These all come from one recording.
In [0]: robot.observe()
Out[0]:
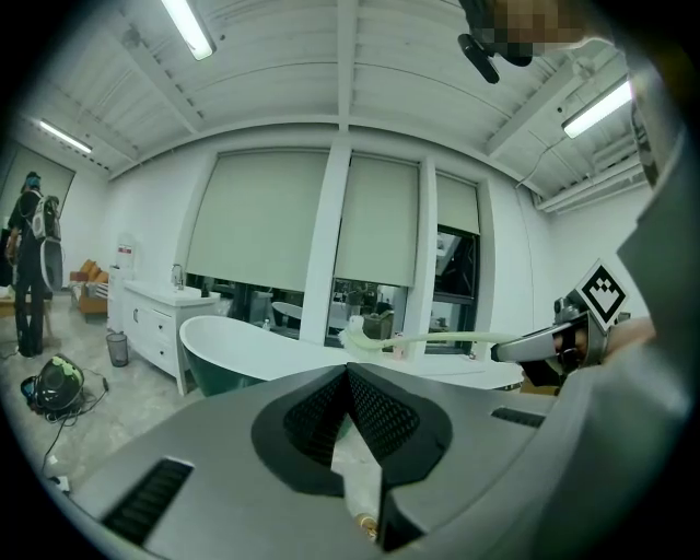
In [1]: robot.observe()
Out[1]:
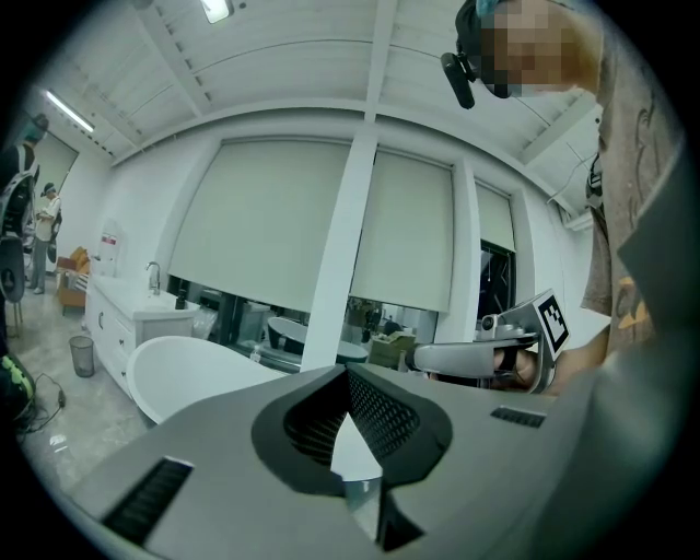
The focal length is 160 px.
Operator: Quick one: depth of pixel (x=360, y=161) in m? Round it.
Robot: 1.1 metres
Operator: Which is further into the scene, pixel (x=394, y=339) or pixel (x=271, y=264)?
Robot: pixel (x=394, y=339)
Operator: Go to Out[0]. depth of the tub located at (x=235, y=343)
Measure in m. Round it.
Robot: 1.1 metres
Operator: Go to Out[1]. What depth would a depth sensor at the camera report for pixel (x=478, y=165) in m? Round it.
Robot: 1.2 metres
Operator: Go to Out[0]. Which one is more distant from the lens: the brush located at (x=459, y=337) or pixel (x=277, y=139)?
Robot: pixel (x=277, y=139)
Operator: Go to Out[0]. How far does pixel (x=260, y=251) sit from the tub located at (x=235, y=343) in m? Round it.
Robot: 0.9 metres
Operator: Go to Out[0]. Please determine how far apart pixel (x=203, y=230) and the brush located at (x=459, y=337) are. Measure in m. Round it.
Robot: 2.3 metres
